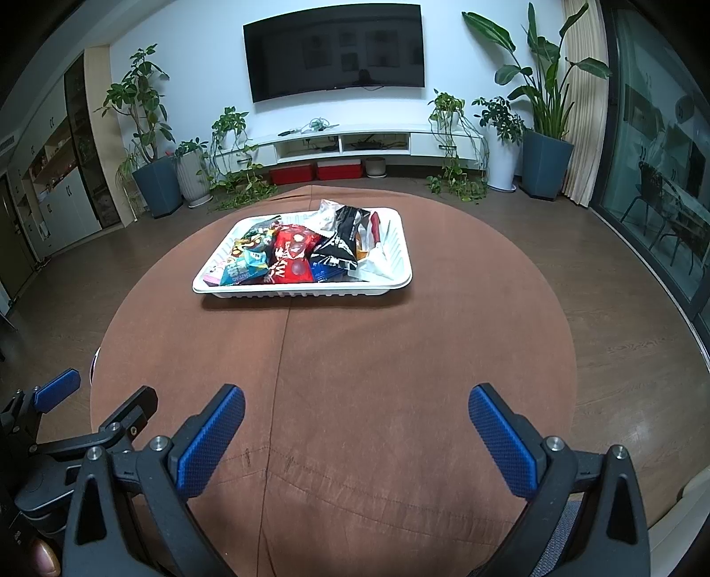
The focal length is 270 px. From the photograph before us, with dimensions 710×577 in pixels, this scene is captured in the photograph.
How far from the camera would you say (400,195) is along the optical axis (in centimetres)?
54.1

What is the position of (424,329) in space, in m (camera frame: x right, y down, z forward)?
(0.073, 0.023, 0.286)

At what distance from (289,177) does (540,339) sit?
2063mm

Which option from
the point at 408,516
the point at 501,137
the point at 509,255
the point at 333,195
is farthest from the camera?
the point at 501,137

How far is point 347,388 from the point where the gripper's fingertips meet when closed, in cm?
11.9

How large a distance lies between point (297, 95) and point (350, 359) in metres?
2.14

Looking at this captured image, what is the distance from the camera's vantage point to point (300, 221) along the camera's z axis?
0.40m

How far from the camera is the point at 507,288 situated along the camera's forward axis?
1.070 ft

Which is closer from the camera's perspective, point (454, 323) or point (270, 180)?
point (454, 323)

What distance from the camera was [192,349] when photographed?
280mm

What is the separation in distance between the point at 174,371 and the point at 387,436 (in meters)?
0.24

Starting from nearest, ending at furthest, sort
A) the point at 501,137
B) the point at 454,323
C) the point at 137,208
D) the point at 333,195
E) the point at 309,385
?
the point at 309,385, the point at 454,323, the point at 333,195, the point at 501,137, the point at 137,208

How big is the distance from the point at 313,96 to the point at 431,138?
0.93 meters

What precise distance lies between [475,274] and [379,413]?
0.769ft

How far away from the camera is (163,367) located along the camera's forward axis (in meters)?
0.26

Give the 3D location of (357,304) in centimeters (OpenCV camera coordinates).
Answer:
(0.1, -0.5, 31.8)

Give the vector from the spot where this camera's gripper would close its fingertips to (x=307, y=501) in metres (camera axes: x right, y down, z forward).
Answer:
(-0.039, 0.112, 0.041)

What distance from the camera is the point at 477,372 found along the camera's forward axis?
0.24 m

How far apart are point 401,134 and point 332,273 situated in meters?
1.80

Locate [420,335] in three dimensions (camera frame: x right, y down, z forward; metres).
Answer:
(0.067, 0.028, 0.281)

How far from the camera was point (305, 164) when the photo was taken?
1.81 m

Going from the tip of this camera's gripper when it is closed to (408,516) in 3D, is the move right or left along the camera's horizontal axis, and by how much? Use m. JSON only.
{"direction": "right", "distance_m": 0.038}

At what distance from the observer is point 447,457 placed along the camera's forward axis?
0.19 m

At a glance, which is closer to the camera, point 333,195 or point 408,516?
point 408,516

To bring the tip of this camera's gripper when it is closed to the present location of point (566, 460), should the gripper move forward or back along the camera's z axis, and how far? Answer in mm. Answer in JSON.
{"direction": "back", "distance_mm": 77}

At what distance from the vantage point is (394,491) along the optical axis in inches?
6.86

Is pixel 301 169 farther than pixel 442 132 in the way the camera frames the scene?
Yes
